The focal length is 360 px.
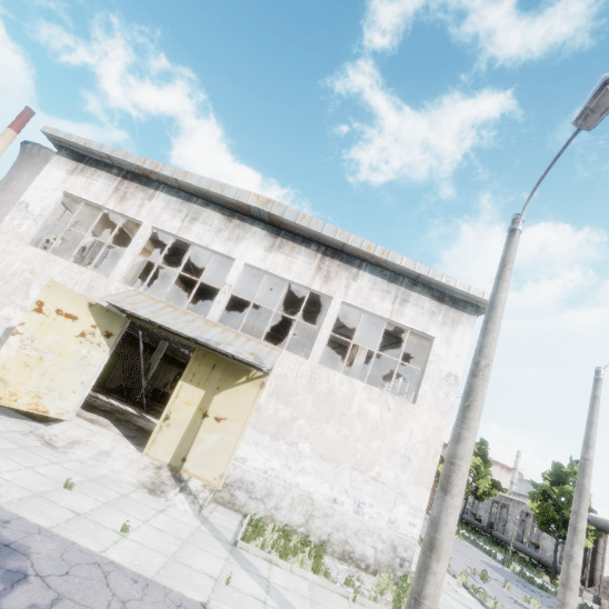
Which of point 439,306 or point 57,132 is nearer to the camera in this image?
point 439,306

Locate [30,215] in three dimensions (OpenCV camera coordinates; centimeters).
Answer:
(-1093, -357, 1428)

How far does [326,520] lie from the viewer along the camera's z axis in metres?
11.3

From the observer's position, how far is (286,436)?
474 inches

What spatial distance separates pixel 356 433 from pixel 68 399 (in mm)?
9715

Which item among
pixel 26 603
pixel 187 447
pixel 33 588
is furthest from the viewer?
pixel 187 447

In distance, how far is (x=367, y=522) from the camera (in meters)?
11.3

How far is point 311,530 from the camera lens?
1118 cm

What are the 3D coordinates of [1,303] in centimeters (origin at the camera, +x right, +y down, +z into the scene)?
(-1111, -1, 1310)

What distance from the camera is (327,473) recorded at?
11708 millimetres

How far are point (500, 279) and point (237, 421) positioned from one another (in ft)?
30.0

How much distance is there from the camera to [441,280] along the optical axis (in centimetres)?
1338

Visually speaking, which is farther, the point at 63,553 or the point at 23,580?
the point at 63,553

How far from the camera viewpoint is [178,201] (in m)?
14.7

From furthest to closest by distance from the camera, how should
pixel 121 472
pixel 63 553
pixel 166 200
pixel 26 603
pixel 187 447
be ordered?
pixel 166 200 → pixel 187 447 → pixel 121 472 → pixel 63 553 → pixel 26 603

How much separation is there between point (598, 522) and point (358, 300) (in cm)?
2712

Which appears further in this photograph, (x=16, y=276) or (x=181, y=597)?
(x=16, y=276)

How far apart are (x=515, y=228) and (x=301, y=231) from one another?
327 inches

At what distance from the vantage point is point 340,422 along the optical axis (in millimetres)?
12237

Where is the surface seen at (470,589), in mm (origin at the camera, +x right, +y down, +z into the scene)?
(6431, 11022, 13609)

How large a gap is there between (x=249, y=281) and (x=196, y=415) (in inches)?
468

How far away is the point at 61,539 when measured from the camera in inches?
235

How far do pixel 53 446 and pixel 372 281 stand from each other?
11.6m
